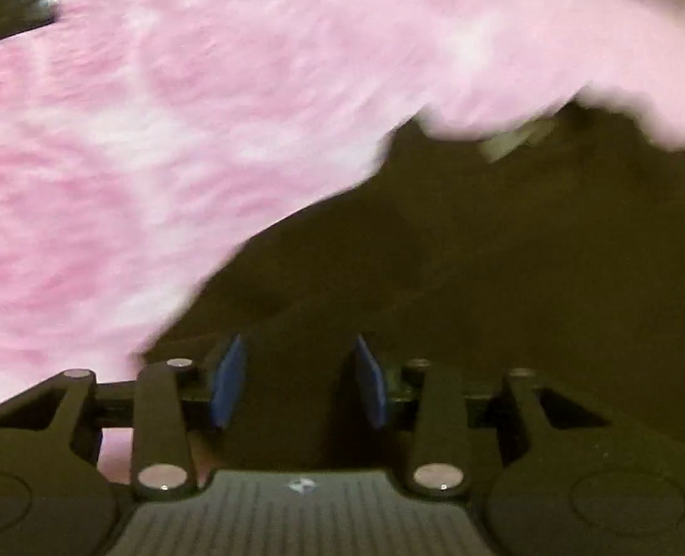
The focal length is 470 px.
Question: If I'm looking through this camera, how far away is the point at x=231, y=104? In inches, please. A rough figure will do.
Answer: 9 in

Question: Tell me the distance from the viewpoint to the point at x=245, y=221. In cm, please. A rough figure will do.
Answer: 21 cm

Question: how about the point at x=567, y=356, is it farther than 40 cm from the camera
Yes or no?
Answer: no

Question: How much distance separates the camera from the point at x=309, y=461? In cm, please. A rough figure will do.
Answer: 16 cm

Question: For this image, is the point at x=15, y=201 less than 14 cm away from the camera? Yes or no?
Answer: no

